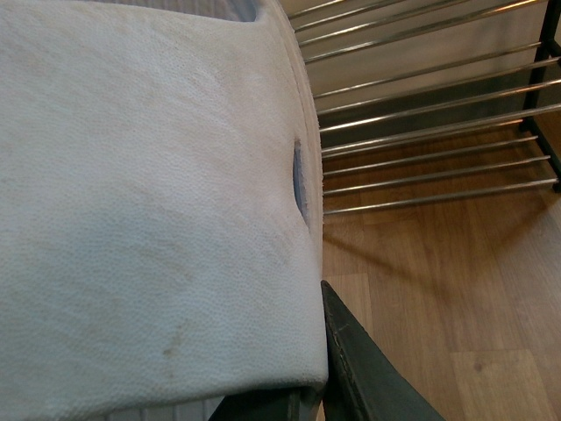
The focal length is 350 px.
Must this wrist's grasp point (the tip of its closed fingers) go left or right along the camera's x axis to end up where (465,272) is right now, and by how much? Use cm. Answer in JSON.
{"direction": "right", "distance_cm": 27.9}

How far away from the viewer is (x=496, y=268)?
0.525m

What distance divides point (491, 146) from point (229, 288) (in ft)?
2.110

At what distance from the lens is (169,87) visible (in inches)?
2.57

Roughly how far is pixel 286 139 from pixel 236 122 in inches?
0.67

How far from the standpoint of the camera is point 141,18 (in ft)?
0.221

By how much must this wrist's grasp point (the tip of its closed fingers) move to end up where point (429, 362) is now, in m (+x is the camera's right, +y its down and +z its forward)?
(0.201, 0.186, 0.388)

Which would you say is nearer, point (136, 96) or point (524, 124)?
point (136, 96)

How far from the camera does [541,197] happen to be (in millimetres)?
566

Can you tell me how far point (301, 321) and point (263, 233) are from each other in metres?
0.020

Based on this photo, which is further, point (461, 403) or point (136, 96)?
point (461, 403)

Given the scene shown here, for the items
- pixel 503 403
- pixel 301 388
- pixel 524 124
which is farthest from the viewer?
pixel 524 124

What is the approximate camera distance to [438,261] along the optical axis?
0.561 metres

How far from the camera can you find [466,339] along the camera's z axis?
0.488 meters

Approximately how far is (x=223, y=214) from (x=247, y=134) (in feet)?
0.063

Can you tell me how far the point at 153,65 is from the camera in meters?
0.066

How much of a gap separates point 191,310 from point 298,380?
0.022m

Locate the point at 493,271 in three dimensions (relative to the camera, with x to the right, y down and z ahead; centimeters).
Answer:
(32.2, 8.6, 52.3)

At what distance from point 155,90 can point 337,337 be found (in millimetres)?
59

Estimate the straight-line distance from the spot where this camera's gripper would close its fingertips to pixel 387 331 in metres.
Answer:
0.482

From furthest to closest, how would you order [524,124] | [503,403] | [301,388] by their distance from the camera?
[524,124]
[503,403]
[301,388]

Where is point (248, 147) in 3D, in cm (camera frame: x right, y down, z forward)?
(-0.6, -1.3, 7.0)

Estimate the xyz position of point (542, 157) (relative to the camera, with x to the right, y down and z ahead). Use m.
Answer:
(0.411, -0.090, 0.544)

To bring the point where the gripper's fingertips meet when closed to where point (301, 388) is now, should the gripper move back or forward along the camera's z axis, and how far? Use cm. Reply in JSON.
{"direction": "back", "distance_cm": 4.1}

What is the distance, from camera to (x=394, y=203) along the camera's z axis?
60.5cm

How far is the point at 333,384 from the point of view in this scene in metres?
0.067
